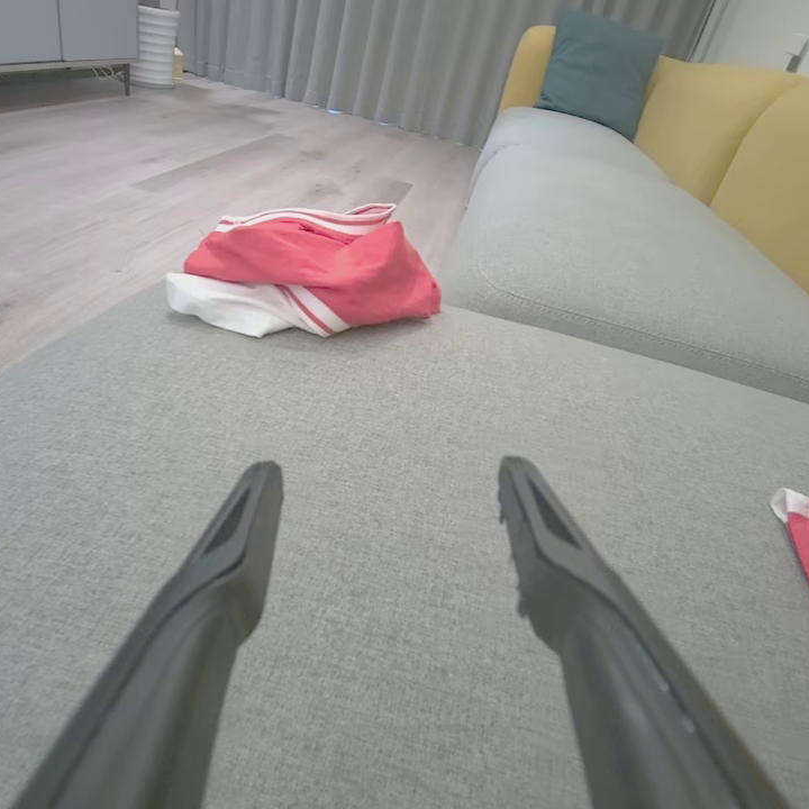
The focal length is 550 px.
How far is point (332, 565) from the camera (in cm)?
22.2
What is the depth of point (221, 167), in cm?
194.3
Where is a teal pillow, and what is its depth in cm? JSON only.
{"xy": [605, 54], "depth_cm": 228.4}
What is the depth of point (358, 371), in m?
0.339
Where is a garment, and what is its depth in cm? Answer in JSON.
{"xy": [320, 271], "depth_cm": 35.2}
